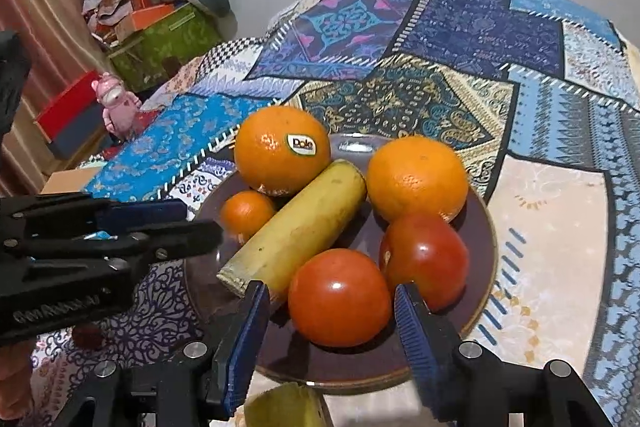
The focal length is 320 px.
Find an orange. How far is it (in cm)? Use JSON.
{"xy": [283, 146], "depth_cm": 19.2}
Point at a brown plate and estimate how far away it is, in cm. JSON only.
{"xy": [377, 365], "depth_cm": 13.3}
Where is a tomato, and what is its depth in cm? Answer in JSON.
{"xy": [421, 249], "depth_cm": 13.7}
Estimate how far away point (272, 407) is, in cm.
11.3
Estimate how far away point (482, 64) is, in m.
0.294
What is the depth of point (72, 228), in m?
0.133
